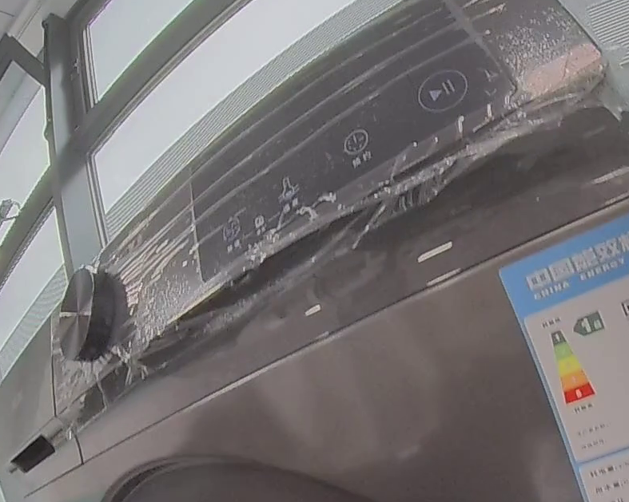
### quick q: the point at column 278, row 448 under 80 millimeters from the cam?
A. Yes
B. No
B

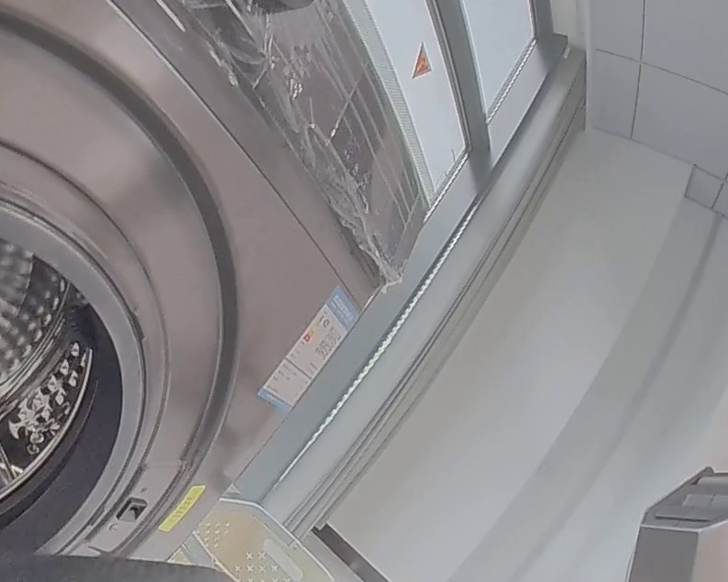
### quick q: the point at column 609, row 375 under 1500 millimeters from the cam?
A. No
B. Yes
A

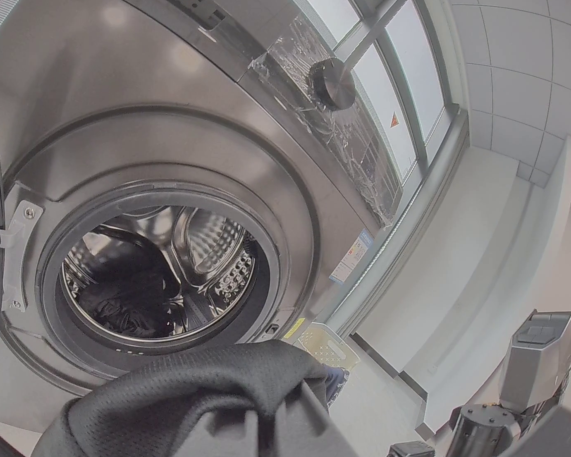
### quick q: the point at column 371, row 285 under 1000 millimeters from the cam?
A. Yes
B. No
B

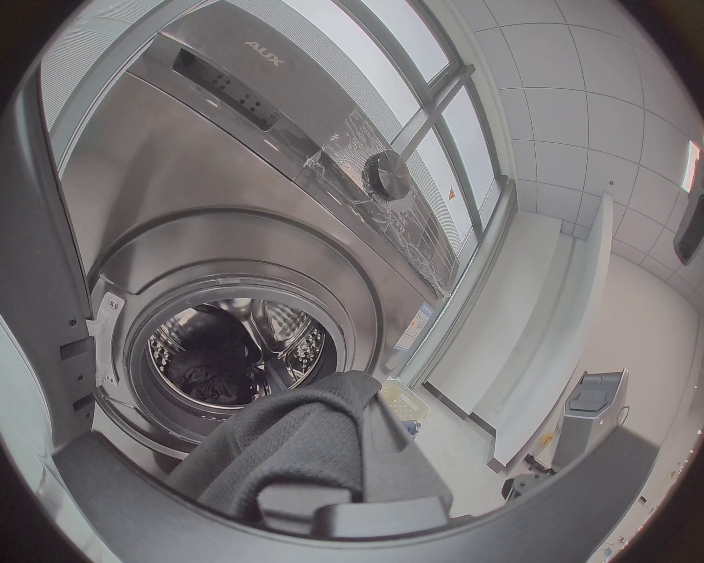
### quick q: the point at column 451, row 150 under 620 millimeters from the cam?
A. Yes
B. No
B

